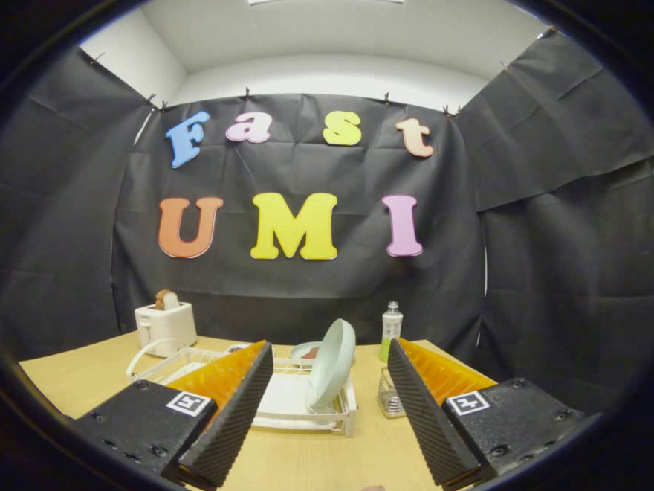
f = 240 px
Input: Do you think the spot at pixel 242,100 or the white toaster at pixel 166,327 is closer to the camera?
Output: white toaster at pixel 166,327
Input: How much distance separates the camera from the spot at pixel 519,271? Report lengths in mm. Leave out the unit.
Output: 731
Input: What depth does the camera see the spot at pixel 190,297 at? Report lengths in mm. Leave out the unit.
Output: 869
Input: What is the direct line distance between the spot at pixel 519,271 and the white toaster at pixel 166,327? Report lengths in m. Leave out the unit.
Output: 1.258
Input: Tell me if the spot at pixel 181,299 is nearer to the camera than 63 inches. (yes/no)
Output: yes
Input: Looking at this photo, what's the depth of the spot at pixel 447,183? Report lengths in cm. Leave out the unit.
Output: 103.1
